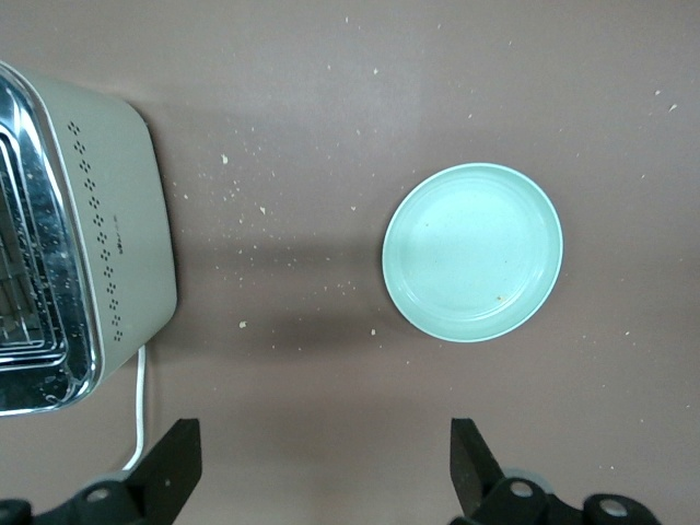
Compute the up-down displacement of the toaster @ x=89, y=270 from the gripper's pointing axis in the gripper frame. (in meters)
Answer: On the wrist cam picture, the toaster @ x=89, y=270 is away from where the fingers aim, vertically, by 0.048 meters up.
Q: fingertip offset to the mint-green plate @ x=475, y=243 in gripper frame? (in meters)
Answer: To bring the fingertips to the mint-green plate @ x=475, y=243, the gripper must move 0.146 meters to the right, 0.061 meters up and 0.318 meters forward.
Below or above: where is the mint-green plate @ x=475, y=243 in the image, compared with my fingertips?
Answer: The mint-green plate @ x=475, y=243 appears above the fingertips in the image.
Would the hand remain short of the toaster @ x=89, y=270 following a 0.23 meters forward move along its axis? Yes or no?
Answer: No.
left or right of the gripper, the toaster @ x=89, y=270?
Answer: To line up with the toaster @ x=89, y=270, the gripper must shift left.
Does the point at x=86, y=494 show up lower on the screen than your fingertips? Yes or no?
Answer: Yes.
